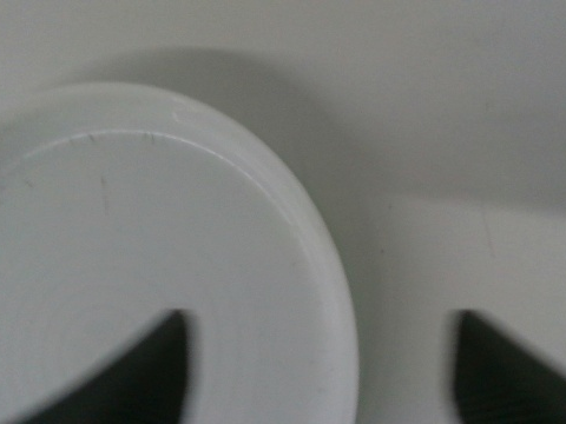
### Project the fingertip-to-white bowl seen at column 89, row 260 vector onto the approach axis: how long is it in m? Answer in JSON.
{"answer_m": 0.078}

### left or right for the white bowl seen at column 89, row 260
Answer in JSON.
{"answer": "left"}

